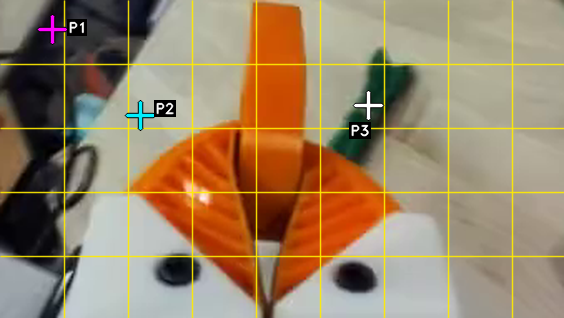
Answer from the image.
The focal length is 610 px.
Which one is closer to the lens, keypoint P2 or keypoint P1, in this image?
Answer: Pretty sure it's keypoint P2.
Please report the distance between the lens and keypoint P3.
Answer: Somewhere near 19.8 inches.
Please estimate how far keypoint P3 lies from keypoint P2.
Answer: approx 16.7 inches
